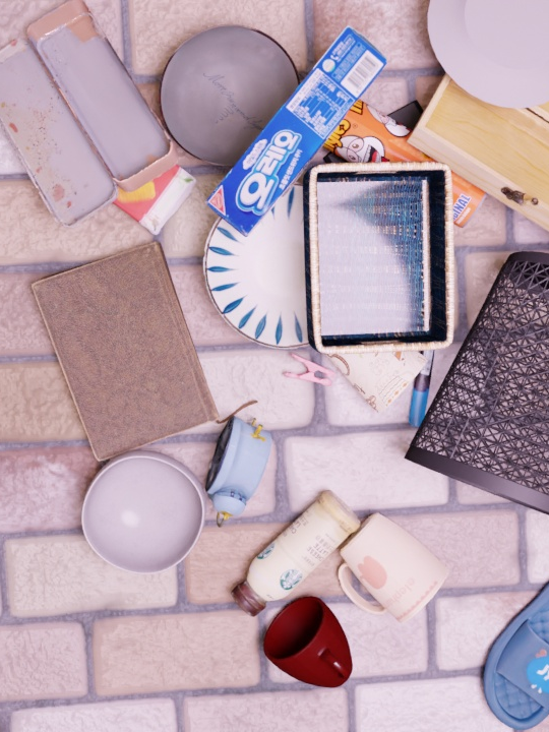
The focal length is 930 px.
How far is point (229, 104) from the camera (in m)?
0.980
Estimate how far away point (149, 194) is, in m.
0.999
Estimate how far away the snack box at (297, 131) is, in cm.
94.2
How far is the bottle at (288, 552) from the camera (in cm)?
105.2
